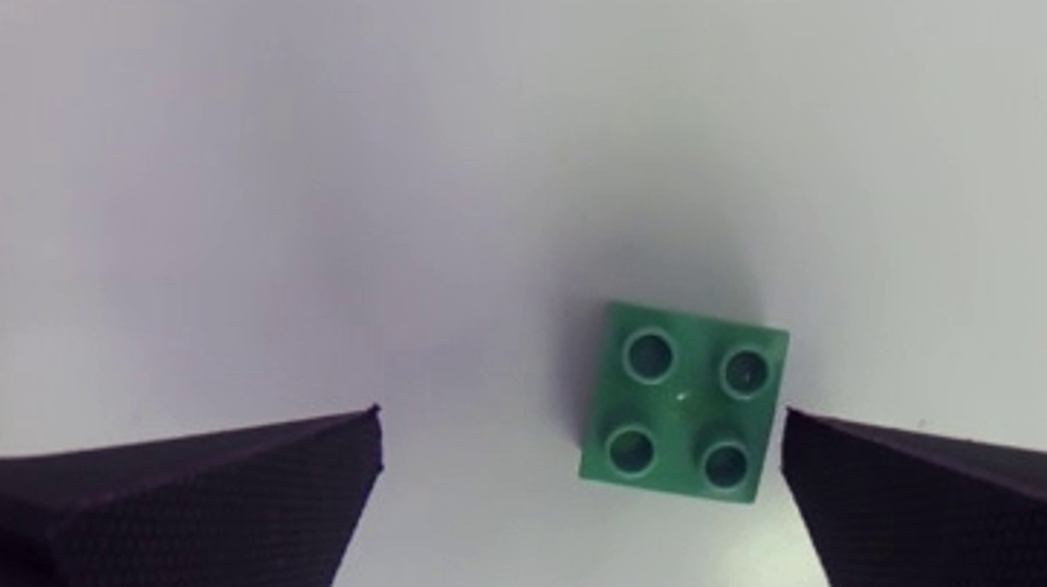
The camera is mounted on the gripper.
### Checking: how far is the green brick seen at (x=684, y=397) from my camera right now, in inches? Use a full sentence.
Measured from the camera, the green brick seen at (x=684, y=397) is 4.6 inches away.

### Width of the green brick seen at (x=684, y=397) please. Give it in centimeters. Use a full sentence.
The green brick seen at (x=684, y=397) measures 3.3 centimeters across.

